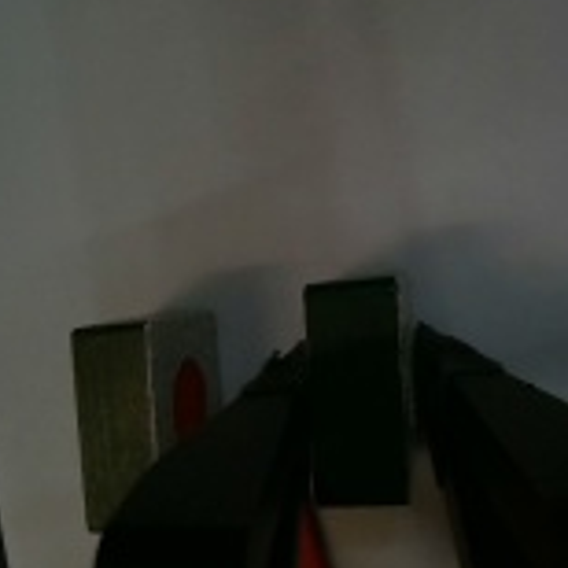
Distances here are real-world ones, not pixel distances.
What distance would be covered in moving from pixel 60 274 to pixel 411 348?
11.1 cm

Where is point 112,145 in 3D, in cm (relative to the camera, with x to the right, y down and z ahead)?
(-5.1, -3.1, 17.8)

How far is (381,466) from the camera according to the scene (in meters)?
0.114

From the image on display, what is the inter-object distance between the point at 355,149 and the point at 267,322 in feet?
0.143

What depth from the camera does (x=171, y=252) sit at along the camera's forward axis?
0.172m

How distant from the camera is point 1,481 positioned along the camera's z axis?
0.192 metres

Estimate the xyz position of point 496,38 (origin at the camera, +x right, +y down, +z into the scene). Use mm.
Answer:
(54, -47, 143)

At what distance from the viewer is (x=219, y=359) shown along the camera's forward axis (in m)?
0.168

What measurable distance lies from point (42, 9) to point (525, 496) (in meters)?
0.174

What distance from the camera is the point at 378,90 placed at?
0.153m

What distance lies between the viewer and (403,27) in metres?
0.150

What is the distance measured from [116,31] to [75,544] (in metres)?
0.118

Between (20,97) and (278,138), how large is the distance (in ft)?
0.280

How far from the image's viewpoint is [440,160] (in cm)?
14.8

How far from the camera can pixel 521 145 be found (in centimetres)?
14.2

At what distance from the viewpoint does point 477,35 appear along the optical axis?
14.5cm

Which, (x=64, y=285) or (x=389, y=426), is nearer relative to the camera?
(x=389, y=426)

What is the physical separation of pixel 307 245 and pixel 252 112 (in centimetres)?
3.2

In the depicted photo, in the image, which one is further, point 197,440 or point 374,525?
point 374,525

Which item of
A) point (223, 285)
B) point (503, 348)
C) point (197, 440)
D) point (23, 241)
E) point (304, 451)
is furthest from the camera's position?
point (23, 241)

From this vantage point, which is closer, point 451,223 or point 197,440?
point 197,440

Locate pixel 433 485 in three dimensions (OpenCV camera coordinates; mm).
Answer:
(40, 40, 150)

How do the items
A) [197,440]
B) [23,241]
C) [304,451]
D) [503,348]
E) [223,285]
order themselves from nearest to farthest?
1. [197,440]
2. [304,451]
3. [503,348]
4. [223,285]
5. [23,241]
